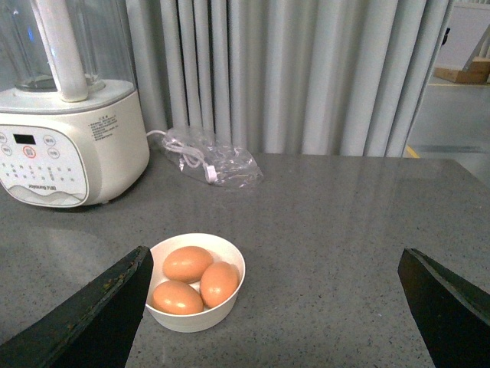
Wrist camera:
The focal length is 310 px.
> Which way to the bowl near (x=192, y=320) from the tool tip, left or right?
left
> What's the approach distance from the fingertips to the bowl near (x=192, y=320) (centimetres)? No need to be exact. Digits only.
11
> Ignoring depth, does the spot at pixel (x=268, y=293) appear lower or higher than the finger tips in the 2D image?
lower
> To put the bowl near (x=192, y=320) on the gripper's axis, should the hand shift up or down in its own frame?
down
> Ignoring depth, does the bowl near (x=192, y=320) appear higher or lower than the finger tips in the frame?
lower
